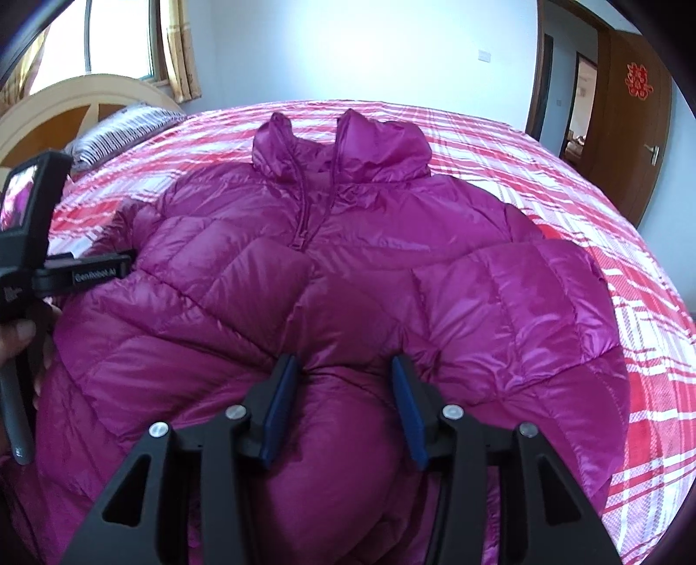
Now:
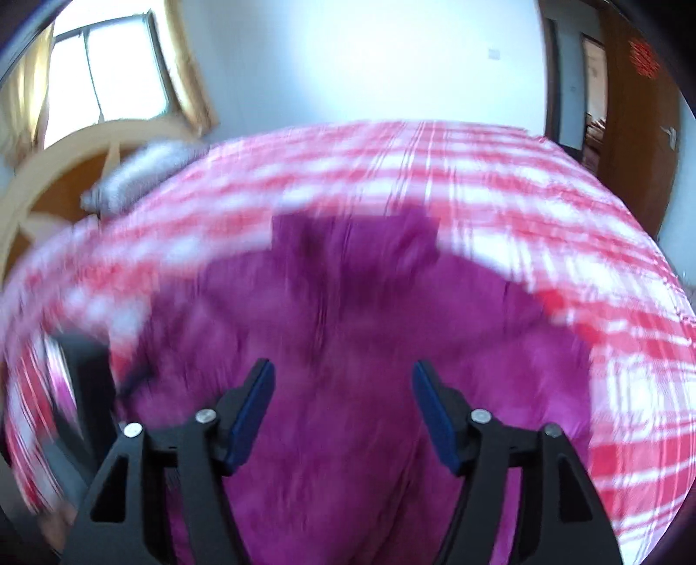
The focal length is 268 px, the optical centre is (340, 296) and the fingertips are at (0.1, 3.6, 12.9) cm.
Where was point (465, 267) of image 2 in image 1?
[461, 185]
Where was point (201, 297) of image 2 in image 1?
[167, 209]
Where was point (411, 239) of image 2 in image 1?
[403, 157]
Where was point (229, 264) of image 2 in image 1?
[200, 176]
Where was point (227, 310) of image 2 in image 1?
[195, 209]
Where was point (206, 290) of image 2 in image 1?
[173, 201]
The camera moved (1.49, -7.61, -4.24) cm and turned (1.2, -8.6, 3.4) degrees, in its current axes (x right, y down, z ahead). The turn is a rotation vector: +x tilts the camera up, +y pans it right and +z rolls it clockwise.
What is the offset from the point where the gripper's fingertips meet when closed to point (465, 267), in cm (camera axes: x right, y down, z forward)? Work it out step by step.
Match in image 1: (461, 185)
Lens distortion: too large to triangulate
Depth ~ 24.3 cm
Right of the camera ~ 12.3 cm
Down from the camera ~ -2.9 cm
Offset = (right, down, depth) - fingertips = (12.3, -2.9, 24.3) - (0.1, 3.6, 12.9) = (12.2, -6.5, 11.4) cm
If I closed now, would that point be between the fingertips? no
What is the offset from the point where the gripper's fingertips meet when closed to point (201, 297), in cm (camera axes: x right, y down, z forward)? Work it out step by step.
Match in image 1: (167, 209)
Lens distortion: too large to triangulate
Depth ~ 26.8 cm
Right of the camera ~ -15.4 cm
Down from the camera ~ 0.2 cm
Offset = (right, down, depth) - fingertips = (-15.4, 0.2, 26.8) - (0.1, 3.6, 12.9) = (-15.5, -3.4, 13.9) cm
If I closed now, would that point be between the fingertips? no
